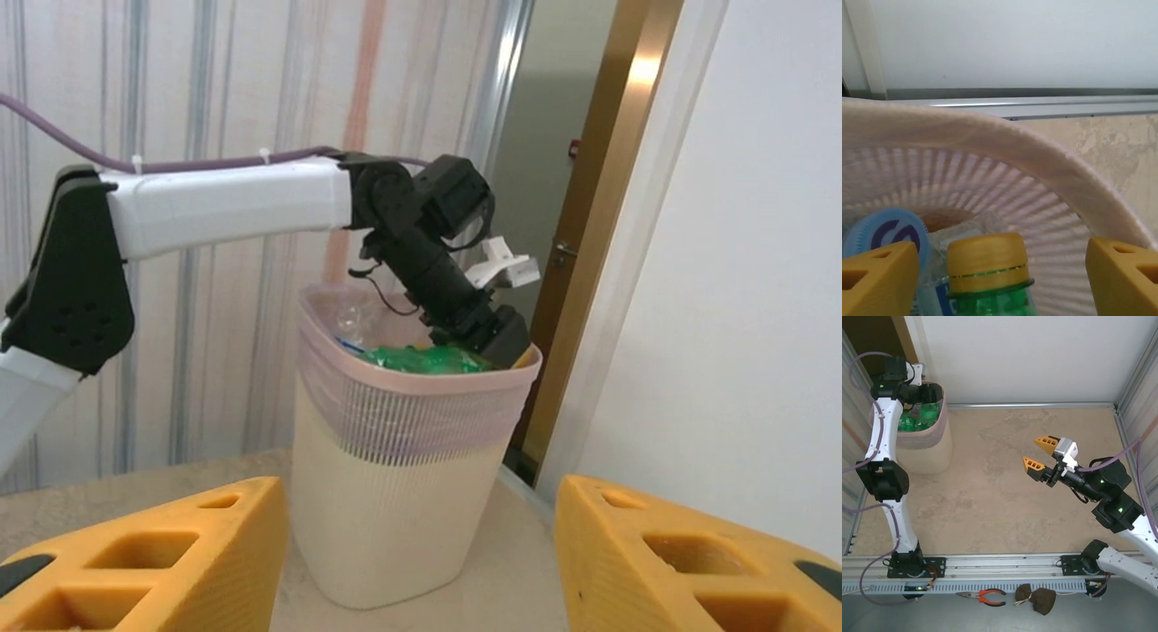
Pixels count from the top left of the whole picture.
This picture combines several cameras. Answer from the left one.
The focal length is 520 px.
1. ok so pixel (762, 90) and the bin @ (395, 500), which one is further away from the camera in this shot
That would be pixel (762, 90).
2. Is pixel (740, 30) at less than 40 cm from the camera? (yes/no)
no
3. How far does pixel (55, 449) lie from the point of view of this shot, in cm?
71.2 cm, roughly.
4. does pixel (339, 102) sit further than 30 cm away from the lens
(yes/no)
yes
